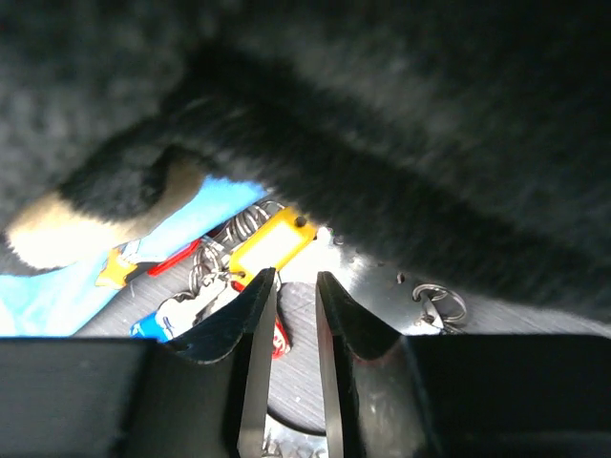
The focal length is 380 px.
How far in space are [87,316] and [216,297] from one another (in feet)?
0.30

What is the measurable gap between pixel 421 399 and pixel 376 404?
0.064ft

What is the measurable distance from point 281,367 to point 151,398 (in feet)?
0.59

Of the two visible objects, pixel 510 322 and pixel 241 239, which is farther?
pixel 241 239

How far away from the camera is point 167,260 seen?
200 millimetres

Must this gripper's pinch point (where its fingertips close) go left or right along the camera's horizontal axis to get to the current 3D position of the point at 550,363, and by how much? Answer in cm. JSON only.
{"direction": "right", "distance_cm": 2.5}

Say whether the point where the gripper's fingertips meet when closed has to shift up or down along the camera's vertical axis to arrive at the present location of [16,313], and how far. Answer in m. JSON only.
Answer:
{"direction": "down", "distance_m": 0.032}

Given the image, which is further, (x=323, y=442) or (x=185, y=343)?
(x=323, y=442)

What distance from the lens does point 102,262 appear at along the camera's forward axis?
0.21 meters

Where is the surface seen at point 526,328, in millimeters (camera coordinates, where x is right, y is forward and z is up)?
(99, 163, -42)

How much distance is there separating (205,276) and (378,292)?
0.302 ft

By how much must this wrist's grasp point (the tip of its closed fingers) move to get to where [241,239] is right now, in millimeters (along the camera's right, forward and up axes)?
(-29, 50, 15)

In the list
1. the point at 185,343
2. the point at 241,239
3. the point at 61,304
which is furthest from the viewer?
the point at 61,304

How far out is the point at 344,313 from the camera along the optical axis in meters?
0.10

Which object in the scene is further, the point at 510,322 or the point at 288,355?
the point at 288,355

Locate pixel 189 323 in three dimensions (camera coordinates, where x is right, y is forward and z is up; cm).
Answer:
(-6.1, 20.6, -5.0)

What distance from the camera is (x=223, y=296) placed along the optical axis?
0.653ft

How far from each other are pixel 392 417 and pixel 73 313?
0.24m

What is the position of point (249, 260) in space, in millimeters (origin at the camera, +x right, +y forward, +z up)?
(-25, 186, -14)

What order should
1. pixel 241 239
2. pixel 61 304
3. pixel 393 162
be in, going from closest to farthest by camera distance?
1. pixel 393 162
2. pixel 241 239
3. pixel 61 304

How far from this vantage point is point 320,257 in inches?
7.34

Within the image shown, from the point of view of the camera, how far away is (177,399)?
45 millimetres

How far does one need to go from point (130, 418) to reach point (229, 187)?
15.2 centimetres

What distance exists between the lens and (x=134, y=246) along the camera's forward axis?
0.647 feet

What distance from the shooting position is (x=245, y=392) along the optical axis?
0.245ft

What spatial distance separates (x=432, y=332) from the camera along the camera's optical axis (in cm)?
17.5

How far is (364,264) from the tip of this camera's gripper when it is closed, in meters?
0.05
